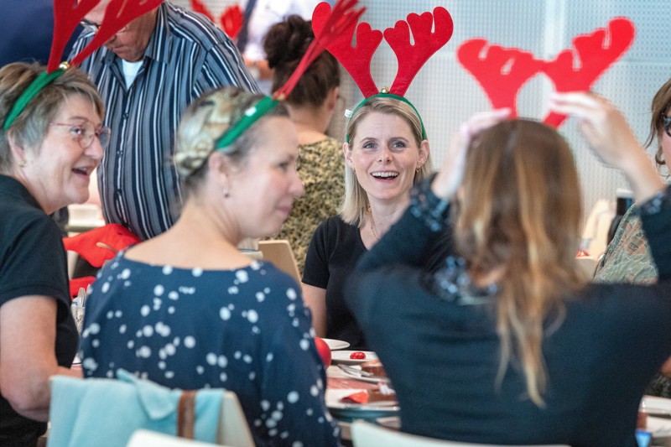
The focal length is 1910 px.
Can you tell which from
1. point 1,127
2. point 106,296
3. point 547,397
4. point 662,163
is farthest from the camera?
point 662,163

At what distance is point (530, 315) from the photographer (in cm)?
298

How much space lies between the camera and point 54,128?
451 cm

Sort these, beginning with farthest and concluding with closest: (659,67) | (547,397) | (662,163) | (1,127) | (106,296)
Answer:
(659,67)
(662,163)
(1,127)
(106,296)
(547,397)

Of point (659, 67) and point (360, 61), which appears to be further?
point (659, 67)

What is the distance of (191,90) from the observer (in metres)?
6.34

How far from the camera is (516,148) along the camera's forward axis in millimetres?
3084

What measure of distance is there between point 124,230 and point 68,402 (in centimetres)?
313

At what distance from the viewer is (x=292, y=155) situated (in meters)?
3.78

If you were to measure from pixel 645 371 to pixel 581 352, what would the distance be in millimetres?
210

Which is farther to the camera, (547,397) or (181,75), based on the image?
(181,75)

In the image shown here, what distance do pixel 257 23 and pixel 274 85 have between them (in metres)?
3.46

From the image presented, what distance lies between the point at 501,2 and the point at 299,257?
3.85 metres

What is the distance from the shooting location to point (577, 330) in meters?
3.00

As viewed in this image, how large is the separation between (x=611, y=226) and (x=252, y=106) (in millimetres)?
6449

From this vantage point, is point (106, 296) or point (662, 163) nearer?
point (106, 296)

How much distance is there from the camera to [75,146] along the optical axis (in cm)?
457

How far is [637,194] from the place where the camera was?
11.4 feet

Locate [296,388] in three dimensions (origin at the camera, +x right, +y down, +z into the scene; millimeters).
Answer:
(-70, 297, 3434)

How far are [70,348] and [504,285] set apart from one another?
1.60 metres

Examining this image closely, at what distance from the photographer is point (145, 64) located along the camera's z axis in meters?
6.40

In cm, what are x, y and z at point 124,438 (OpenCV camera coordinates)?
(-35, 36, 320)

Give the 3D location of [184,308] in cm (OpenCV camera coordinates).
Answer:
(-27, 15, 344)
